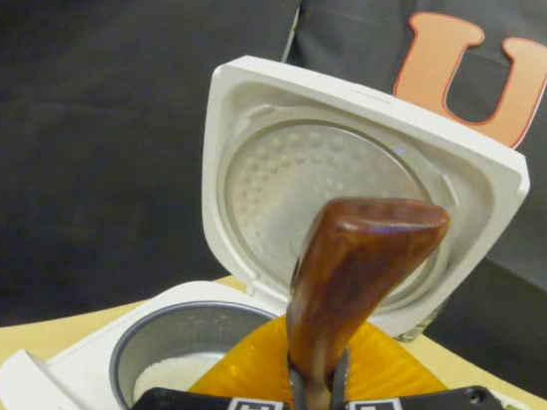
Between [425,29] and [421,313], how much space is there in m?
0.645

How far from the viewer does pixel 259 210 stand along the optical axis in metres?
0.262

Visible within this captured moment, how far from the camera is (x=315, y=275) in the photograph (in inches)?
3.12

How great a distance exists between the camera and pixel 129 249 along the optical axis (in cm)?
94.0

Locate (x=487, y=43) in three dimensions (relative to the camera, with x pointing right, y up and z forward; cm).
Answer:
(42.3, 37.0, 45.6)

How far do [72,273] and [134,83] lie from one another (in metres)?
0.678

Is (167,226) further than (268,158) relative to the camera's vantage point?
Yes

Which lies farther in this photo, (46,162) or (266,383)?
(46,162)

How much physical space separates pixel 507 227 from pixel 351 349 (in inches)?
21.74

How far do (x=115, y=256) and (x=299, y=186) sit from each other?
890 mm

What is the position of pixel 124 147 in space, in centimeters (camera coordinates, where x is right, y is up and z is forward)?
(-40.6, 16.8, 78.4)

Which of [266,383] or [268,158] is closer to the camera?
[266,383]

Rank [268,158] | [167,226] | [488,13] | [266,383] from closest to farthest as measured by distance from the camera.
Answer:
[266,383] < [268,158] < [488,13] < [167,226]

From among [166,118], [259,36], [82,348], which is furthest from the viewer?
[166,118]

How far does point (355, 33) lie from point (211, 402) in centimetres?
79.4

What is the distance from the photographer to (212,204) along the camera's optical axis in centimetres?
27.2

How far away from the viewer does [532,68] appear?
40.5cm

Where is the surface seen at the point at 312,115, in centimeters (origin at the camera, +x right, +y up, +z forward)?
(2.4, 6.4, 19.5)

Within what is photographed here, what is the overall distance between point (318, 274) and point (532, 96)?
633 mm

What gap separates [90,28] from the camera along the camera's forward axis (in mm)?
569

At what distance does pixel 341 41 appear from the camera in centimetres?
66.0

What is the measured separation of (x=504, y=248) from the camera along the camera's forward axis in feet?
1.597

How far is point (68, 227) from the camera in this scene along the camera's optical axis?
0.795 m
